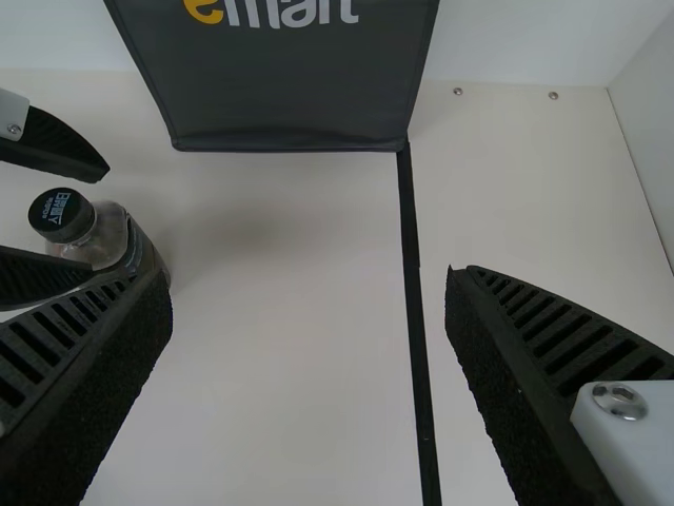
Is the bottle at (x=103, y=236) more distant from the camera than 100 millimetres? Format: JSON -> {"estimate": true}
Is the spot at pixel (x=539, y=104) more distant from the camera than 400 millimetres? Format: JSON -> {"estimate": true}
Is the spot at pixel (x=193, y=153) more distant from the camera than 1000 millimetres? Format: JSON -> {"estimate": false}
Is the spot at pixel (x=635, y=328) more distant from the camera than 200 millimetres? Format: JSON -> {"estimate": true}
Is the spot at pixel (x=563, y=111) more distant from the camera than 300 millimetres? Format: JSON -> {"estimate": true}
Is the spot at pixel (x=482, y=319) more distant from the camera than 40 millimetres? Format: JSON -> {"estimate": true}
What's the camera depth reading for the spot at pixel (x=528, y=388), in millimetres? Format: JSON -> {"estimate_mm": 71}
Straight-line distance, the spot at pixel (x=635, y=328) to the bottle at (x=103, y=236), in millimetres? Format: JSON -> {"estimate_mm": 539}
